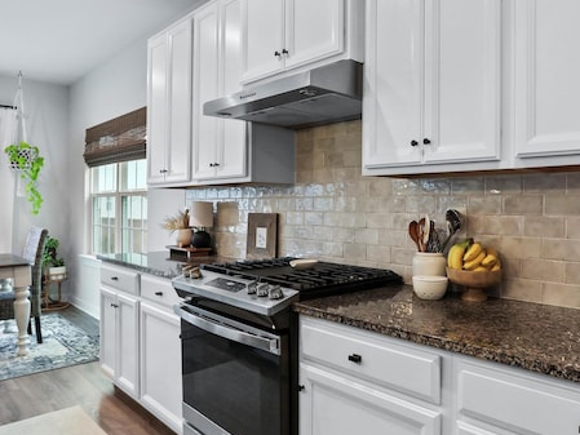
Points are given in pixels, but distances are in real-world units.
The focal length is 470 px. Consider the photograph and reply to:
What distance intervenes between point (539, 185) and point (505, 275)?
36cm

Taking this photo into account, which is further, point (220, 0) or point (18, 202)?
point (18, 202)

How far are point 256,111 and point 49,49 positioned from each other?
11.8 ft

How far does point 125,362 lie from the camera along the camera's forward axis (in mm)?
3074

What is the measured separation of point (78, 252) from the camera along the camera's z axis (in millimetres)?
6021

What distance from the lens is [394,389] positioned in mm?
1395

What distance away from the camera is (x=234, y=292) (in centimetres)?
193

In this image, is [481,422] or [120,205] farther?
[120,205]

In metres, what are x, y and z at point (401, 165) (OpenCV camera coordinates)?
(0.42, -0.20, 1.74)

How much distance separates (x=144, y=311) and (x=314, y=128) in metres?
1.45

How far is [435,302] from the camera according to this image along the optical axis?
5.55ft

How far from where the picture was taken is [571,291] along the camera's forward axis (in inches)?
61.4

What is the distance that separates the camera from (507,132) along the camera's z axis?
4.66 feet

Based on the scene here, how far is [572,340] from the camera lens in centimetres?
119

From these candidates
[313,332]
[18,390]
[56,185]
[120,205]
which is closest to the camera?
[313,332]

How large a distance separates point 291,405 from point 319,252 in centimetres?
96

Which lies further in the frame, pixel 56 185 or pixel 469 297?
pixel 56 185

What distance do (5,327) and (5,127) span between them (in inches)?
92.5

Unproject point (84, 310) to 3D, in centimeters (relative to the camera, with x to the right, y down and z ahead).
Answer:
(-239, 108, 579)

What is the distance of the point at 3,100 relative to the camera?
5.86 meters

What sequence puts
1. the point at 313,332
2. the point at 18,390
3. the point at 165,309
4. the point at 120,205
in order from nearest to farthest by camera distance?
the point at 313,332 → the point at 165,309 → the point at 18,390 → the point at 120,205

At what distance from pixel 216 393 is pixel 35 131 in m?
5.23

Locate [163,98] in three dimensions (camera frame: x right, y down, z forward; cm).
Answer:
(-85, -81, 327)
